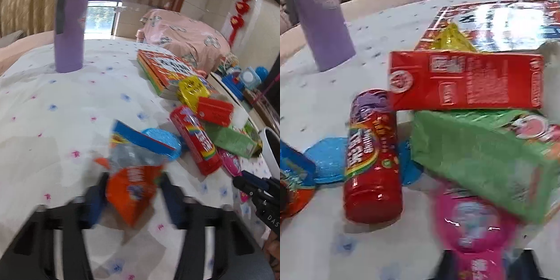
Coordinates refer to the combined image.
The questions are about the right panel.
From this vantage point, how far off is the purple bottle at (x=319, y=11)?

Approx. 32.9 centimeters

What's the distance from my viewpoint to the picture book at (x=506, y=24)?

Approx. 26.4 centimeters

The green carton at (x=497, y=163) is how far from the camera?

Approx. 11.8 centimeters

